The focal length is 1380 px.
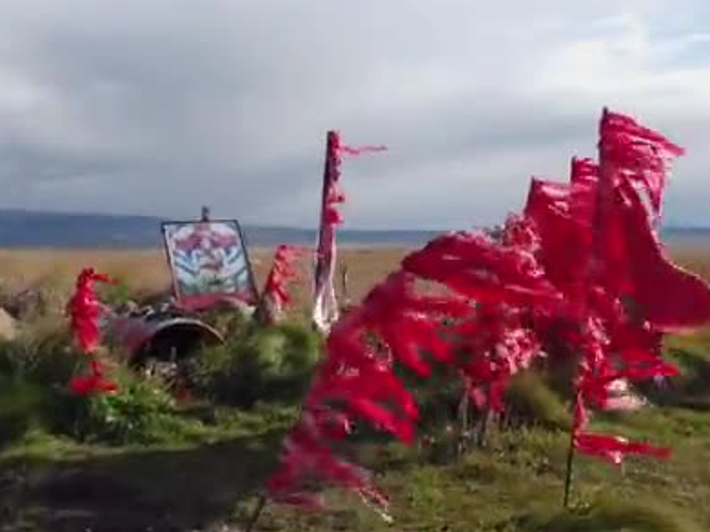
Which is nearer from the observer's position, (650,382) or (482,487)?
(482,487)

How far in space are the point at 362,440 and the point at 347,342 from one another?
637 centimetres

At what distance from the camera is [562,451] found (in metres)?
11.2

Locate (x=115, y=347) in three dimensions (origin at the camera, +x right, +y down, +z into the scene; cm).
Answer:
(-235, 80, 1344)

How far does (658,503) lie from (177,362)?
640 centimetres

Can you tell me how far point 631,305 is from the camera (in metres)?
6.84

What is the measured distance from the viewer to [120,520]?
30.5 ft

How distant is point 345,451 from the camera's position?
11046 mm

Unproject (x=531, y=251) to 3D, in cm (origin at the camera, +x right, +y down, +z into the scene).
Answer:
(84, -7, 664)

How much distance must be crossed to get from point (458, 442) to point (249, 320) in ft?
14.1

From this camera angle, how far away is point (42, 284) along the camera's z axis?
55.5 feet

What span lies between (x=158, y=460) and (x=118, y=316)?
4502 mm

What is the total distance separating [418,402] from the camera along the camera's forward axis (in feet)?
39.9

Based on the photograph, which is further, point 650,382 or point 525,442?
point 650,382

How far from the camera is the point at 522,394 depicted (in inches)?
486

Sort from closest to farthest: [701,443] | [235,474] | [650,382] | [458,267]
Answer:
[458,267]
[235,474]
[701,443]
[650,382]

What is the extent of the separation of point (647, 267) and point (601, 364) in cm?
235

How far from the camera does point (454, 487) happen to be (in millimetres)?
10358

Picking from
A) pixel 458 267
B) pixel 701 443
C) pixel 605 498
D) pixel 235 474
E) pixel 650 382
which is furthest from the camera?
pixel 650 382

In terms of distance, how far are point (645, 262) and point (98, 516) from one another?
458cm

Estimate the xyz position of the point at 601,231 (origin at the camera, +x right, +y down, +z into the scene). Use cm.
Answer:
(116, -16, 653)

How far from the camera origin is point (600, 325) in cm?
786

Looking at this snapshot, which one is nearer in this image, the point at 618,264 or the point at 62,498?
the point at 618,264
